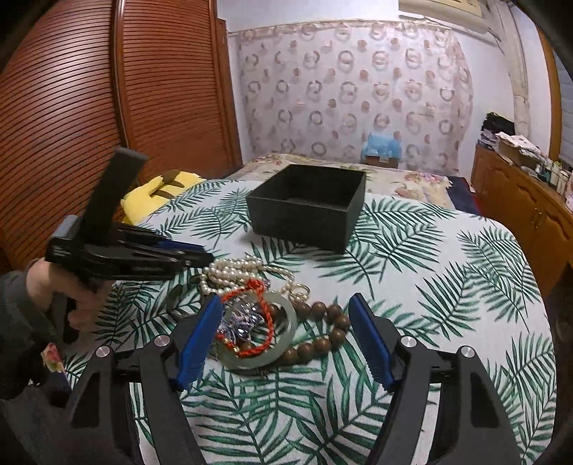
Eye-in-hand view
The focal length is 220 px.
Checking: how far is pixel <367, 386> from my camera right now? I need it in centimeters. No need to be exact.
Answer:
13
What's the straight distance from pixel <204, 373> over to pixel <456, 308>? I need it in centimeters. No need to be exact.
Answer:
24
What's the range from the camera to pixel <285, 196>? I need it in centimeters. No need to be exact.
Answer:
35
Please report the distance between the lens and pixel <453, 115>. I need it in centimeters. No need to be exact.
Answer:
129
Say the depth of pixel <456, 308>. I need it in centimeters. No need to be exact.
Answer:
16
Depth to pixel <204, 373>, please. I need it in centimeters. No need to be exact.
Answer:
15
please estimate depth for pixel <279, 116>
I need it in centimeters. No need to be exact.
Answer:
197
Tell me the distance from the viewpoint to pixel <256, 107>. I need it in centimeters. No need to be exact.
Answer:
198
